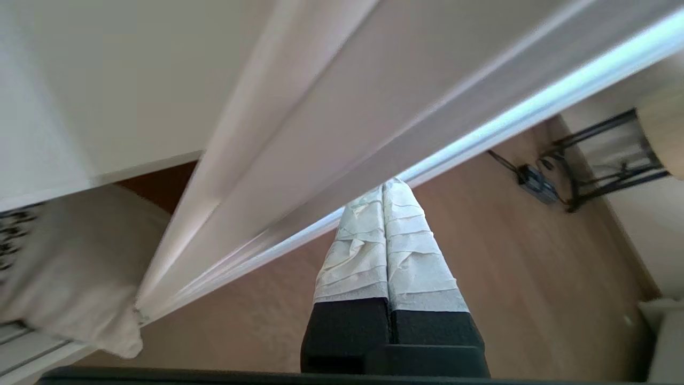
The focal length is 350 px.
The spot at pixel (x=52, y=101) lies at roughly 9.7 in from the camera.
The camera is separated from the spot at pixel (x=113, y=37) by 10.9 in.
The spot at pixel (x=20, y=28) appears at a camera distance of 10.1 in.
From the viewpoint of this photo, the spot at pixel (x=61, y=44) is 10.2 in away.
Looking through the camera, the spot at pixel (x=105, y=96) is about 10.4 in away.
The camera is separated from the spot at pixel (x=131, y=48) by 11.2 in.
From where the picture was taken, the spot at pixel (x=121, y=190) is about 21.8 in away.
